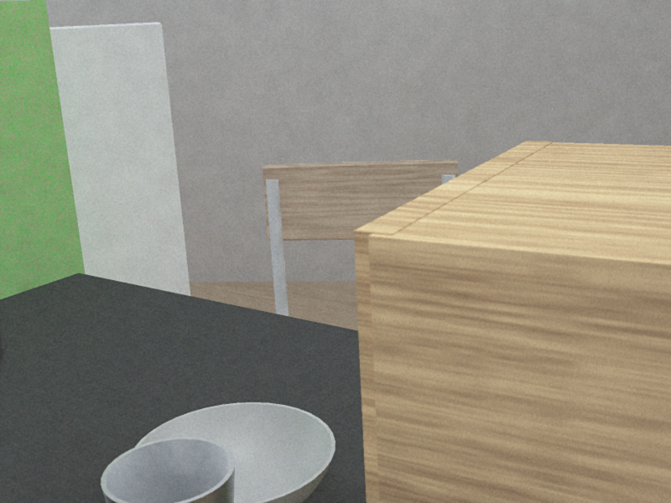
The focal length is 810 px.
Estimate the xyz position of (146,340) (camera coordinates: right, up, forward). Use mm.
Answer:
(-241, -114, 1031)

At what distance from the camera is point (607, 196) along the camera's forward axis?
1.143 feet

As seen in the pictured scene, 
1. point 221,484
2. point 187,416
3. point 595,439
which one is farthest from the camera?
point 187,416

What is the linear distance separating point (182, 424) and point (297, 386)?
0.618 ft

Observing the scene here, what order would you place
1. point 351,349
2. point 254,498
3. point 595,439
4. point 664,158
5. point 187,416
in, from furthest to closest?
point 351,349
point 187,416
point 254,498
point 664,158
point 595,439

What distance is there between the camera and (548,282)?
10.87 inches

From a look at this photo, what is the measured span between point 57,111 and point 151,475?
0.87m

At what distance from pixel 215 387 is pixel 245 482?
207 millimetres

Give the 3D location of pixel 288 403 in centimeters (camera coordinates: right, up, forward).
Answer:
(-4.8, -15.8, 84.2)

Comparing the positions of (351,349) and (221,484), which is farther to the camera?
(351,349)

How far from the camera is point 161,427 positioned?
703 mm

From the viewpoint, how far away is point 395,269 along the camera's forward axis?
0.30 m

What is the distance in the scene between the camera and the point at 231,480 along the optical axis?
0.51 metres

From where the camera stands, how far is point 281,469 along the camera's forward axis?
2.311 feet

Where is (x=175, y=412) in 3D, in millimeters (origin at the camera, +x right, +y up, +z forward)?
(-165, -166, 837)

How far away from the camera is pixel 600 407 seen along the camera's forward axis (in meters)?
0.28

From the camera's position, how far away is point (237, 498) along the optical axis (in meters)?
0.67

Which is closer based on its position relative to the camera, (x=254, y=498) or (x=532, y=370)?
(x=532, y=370)

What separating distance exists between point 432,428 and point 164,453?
0.29 metres

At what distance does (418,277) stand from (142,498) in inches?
13.05

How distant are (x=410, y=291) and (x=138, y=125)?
1416 mm

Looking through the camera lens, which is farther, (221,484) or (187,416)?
(187,416)

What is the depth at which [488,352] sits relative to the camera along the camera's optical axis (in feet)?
0.97
